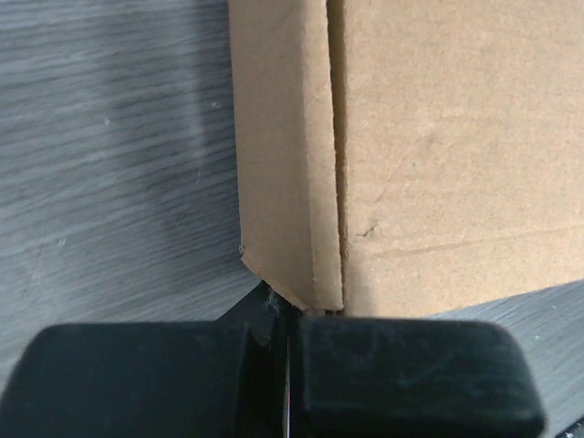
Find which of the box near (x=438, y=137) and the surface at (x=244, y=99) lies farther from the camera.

The surface at (x=244, y=99)

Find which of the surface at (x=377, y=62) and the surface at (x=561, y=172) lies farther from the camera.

The surface at (x=561, y=172)

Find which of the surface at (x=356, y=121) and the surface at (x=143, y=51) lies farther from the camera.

The surface at (x=143, y=51)

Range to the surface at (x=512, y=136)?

Roughly 107 mm

